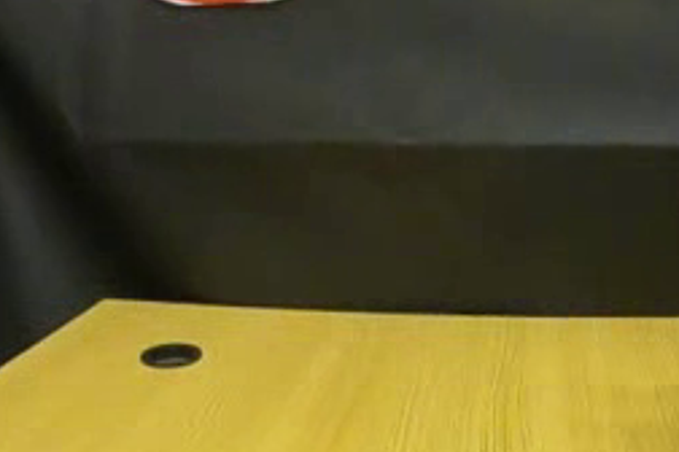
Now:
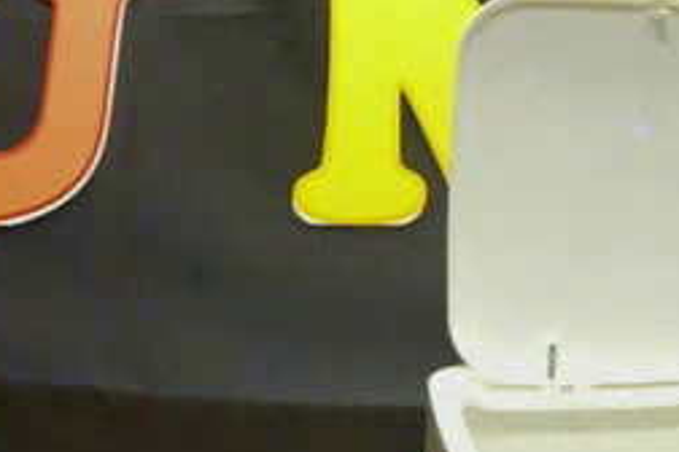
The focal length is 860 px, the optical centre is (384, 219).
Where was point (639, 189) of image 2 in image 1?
out of view
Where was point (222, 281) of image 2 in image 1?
[477, 38]
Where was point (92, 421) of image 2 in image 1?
[361, 177]
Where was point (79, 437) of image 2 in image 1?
[348, 194]
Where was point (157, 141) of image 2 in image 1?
out of view
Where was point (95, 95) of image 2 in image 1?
out of view
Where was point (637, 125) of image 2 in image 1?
out of view
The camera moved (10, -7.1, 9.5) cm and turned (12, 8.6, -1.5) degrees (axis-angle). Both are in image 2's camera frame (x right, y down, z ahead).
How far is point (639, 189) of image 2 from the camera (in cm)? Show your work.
Match in image 1: out of view, so can't triangulate
Estimated depth ≈ 35.2 cm
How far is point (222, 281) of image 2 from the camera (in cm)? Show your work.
Match in image 1: (477, 38)
Lens distortion: too large to triangulate
Estimated depth ≈ 66.8 cm
